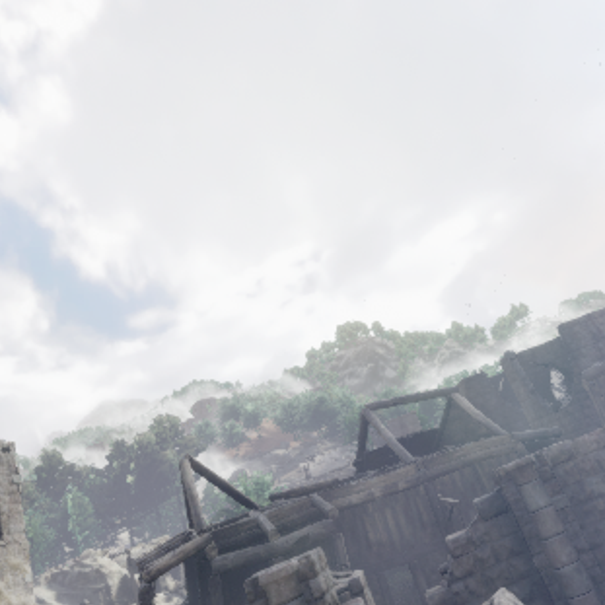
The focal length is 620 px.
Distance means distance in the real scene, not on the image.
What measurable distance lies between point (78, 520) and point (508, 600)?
6992cm

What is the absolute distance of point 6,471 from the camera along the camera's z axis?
3003 cm

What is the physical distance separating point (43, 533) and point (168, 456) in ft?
43.7

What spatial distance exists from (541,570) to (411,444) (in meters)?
20.4

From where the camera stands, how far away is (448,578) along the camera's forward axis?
16111 millimetres

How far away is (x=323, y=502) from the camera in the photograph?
24986 mm

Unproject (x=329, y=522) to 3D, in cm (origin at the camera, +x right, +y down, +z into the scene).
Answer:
(103, 777, 2405)

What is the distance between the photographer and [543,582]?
15680mm

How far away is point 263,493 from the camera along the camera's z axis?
55.5 meters

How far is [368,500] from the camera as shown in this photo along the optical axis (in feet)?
87.8

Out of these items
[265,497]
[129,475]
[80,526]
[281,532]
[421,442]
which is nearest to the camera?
[281,532]

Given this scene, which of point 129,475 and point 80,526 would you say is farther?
point 80,526

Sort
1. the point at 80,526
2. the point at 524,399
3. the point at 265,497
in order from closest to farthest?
1. the point at 524,399
2. the point at 265,497
3. the point at 80,526

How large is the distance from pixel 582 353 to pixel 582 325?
157cm

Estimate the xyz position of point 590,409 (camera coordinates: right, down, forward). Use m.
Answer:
(15.32, 5.42, 33.97)

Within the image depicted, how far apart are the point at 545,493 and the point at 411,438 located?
19519 millimetres

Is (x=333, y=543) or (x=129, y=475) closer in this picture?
(x=333, y=543)

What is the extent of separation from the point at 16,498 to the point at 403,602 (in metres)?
18.1

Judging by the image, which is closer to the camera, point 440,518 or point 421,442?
point 440,518

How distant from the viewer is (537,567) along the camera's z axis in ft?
51.2

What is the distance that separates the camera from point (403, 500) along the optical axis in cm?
2706

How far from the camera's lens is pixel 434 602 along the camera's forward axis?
15996mm

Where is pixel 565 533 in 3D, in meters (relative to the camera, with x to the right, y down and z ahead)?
(6.24, 5.33, 15.59)
